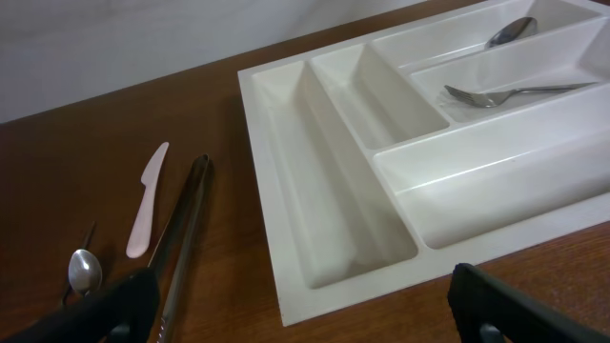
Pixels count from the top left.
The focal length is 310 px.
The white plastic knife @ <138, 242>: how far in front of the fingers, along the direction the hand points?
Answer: 16.2 cm
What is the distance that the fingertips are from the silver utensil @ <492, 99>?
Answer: 35.1 cm
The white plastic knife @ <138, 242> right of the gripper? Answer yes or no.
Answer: No
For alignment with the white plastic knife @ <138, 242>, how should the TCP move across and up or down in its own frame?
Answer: Left by 15.9 cm / down by 11.6 cm
